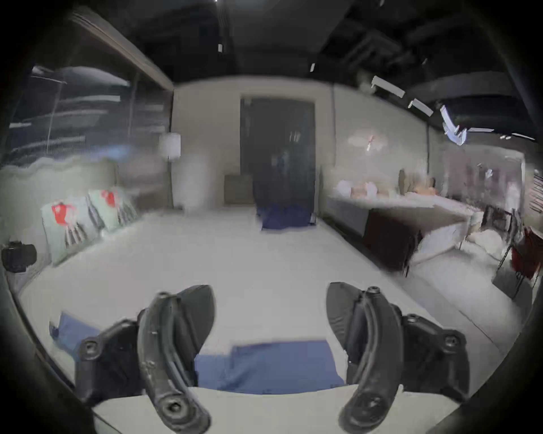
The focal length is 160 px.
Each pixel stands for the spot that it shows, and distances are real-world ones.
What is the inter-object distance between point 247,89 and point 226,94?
41.1 cm

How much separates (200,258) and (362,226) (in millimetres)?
1833

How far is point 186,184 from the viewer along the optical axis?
2738 mm

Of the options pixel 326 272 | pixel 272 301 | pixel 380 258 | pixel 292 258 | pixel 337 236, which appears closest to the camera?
pixel 272 301

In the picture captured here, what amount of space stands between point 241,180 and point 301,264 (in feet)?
5.519

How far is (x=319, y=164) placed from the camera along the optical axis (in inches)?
117.76

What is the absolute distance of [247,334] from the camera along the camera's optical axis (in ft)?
0.922

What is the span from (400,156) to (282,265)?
4.507m

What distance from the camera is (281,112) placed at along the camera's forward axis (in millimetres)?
2638

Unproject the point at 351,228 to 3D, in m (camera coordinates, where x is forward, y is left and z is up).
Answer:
(2.021, -1.097, -0.148)

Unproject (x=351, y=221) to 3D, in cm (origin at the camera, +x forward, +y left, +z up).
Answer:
(204.0, -110.1, -5.1)

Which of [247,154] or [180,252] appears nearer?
[180,252]

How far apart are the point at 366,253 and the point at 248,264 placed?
1600 millimetres

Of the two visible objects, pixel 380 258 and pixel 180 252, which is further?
pixel 380 258

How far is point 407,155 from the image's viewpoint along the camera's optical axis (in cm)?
308.6

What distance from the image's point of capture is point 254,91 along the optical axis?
2455mm

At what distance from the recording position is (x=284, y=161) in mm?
2912

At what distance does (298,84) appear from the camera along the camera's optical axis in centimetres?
247.7

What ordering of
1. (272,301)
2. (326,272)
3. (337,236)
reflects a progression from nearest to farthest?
(272,301) < (326,272) < (337,236)

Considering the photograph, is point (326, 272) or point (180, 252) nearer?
point (326, 272)

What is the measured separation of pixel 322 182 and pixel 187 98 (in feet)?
10.441

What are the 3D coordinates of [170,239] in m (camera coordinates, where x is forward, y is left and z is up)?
(0.741, 0.534, -0.117)

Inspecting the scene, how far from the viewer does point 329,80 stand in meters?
2.477
